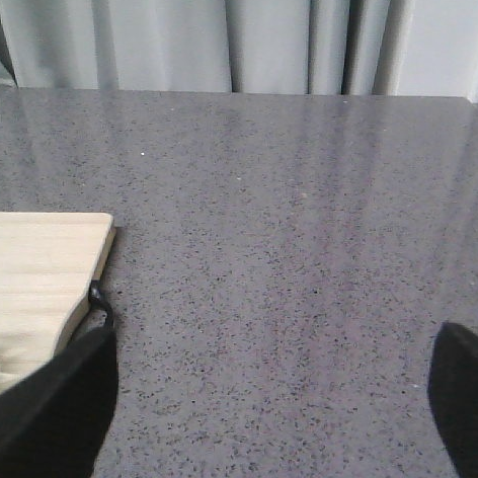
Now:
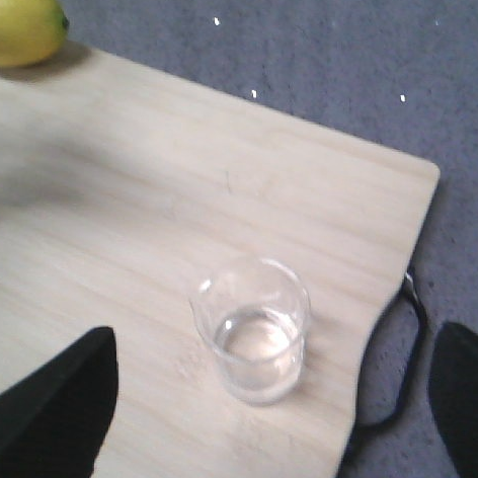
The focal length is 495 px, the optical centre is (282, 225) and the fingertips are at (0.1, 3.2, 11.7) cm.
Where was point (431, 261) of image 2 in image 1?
[119, 278]
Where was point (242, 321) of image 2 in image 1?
out of view
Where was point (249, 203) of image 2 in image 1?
out of view
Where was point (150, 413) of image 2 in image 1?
out of view
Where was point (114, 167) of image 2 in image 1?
out of view
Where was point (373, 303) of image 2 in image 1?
[61, 311]
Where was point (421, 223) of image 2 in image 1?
[100, 251]
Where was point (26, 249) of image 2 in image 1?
out of view
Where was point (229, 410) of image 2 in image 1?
out of view
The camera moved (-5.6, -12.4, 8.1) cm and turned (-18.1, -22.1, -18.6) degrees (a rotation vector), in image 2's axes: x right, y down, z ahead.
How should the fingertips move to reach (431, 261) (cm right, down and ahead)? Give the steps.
Same point in image 1: (119, 278)
Lens distortion: small
With the camera's turn undone = (119, 278) rotated by (18.1, 22.1, 18.6) degrees = (330, 99)
Disparity in y = 99 − 261 = -162 px
Pixels from centre = 99 − 225 = -126 px
Depth = (focal length × move down − pixels from centre × move ahead) ÷ disparity = (495 × (-12.4) − (-126) × 8.1) ÷ (-162) = (-6138 − (-1020.6)) ÷ (-162) = -5117.4 ÷ (-162) = 31.6 cm
Right of the camera = (x − centre x) × depth ÷ focal length = (431 − 282) × 31.6 ÷ 495 = 9.5 cm
Down from the camera = (y − centre y) × depth ÷ focal length = (261 − 225) × 31.6 ÷ 495 = 2.3 cm
From the fingertips = (right, down, depth) − fingertips = (9.5, 2.3, 31.6) − (0.1, 3.2, 11.7) = (9.4, -0.9, 19.9) cm
Between the fingers? no
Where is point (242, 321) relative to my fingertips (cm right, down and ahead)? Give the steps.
Same point in image 1: out of view, so can't triangulate
Depth by eye ≈ 26.9 cm
Right of the camera = (x − centre x) × depth ÷ focal length = (242 − 282) × 26.9 ÷ 495 = -2.2 cm
Down from the camera = (y − centre y) × depth ÷ focal length = (321 − 225) × 26.9 ÷ 495 = 5.2 cm
From the fingertips = (right, down, depth) − fingertips = (-2.2, 5.2, 26.9) − (0.1, 3.2, 11.7) = (-2.3, 2.0, 15.2) cm
Between the fingers? no
